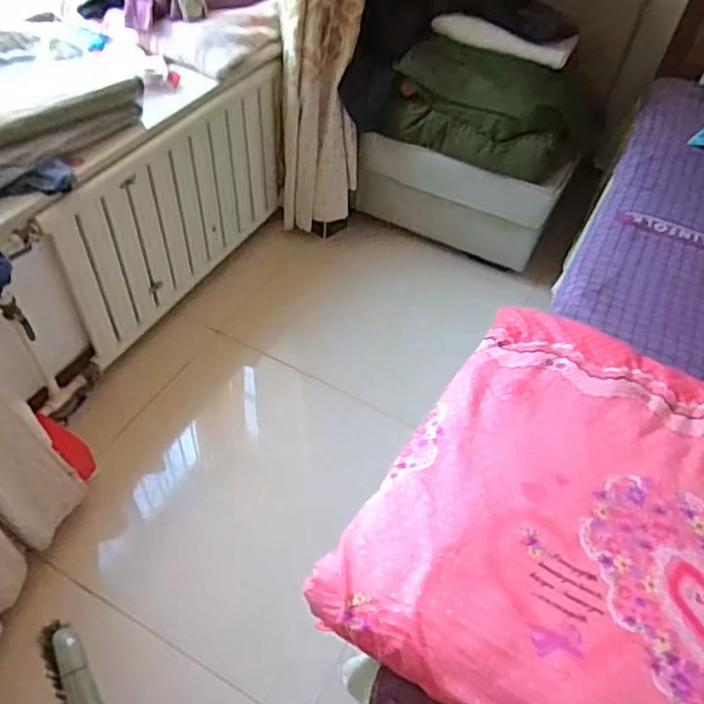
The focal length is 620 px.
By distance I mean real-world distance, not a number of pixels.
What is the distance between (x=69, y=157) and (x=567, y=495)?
1196 mm

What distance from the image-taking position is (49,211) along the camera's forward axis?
1.35 metres

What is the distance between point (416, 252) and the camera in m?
2.21

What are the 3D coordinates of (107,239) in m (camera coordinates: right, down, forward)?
(-0.601, -0.275, 1.528)

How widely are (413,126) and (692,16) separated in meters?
0.94

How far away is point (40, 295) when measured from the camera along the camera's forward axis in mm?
1410

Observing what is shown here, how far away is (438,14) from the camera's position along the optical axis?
1757 millimetres

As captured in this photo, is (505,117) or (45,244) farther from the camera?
(505,117)

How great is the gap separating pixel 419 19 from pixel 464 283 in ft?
2.79

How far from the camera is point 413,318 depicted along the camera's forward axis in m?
2.26

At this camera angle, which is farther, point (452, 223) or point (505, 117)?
point (452, 223)

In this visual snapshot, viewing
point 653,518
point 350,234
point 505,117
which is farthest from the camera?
point 350,234

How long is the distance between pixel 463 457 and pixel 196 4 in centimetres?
141.5

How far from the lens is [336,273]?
221.7 centimetres

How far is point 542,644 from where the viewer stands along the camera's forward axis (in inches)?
30.13

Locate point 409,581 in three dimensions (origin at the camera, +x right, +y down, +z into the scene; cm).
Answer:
(7.5, 29.9, 81.2)

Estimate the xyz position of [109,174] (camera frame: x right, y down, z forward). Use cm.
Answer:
(-56.5, -41.3, 144.9)

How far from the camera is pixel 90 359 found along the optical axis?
1648 mm

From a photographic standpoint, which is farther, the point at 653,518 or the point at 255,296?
the point at 255,296

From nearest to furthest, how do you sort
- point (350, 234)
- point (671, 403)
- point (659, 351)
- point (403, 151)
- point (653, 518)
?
point (653, 518) → point (671, 403) → point (659, 351) → point (403, 151) → point (350, 234)

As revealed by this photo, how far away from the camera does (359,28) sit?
5.707 feet

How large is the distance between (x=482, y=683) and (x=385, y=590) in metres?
0.15

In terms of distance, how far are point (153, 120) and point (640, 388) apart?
1282 mm
